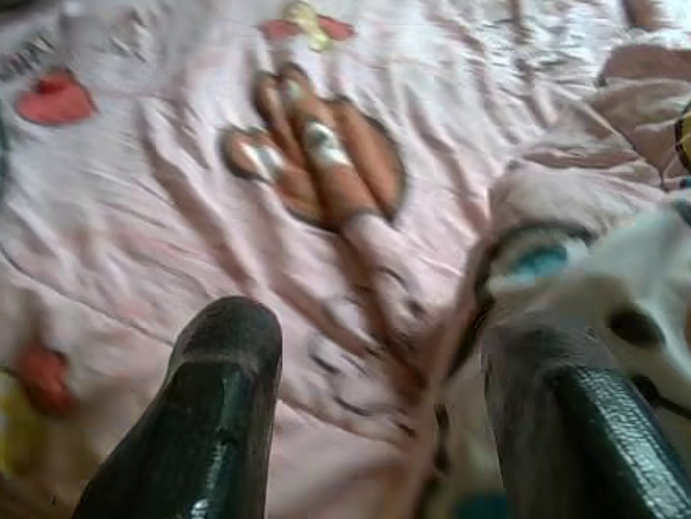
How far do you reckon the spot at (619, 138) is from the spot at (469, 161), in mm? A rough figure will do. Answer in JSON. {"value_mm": 184}
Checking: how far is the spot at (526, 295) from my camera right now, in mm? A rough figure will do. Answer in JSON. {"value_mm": 293}
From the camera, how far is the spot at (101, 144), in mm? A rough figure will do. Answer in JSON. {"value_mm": 525}
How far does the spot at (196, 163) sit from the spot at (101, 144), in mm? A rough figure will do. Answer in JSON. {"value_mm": 81}
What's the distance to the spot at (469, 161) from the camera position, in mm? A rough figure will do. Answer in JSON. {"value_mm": 585}
